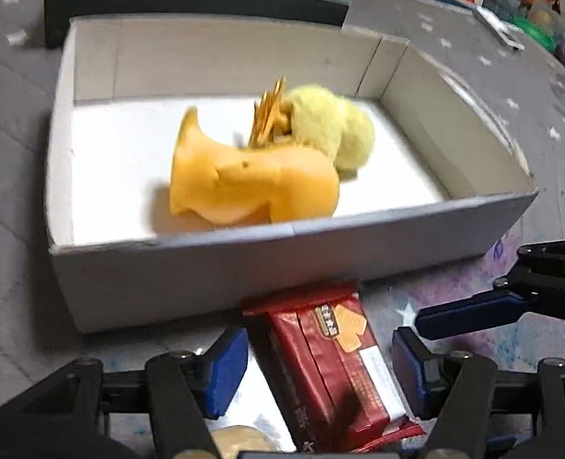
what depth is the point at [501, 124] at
About 43.3 cm
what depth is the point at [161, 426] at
About 7.1 cm
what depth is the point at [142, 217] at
About 23.3 cm
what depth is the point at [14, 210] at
About 21.6 cm
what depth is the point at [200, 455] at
About 6.2 cm
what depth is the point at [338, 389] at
About 17.4 cm
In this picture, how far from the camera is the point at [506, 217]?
About 24.6 cm
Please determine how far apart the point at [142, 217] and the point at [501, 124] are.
About 39.6 cm
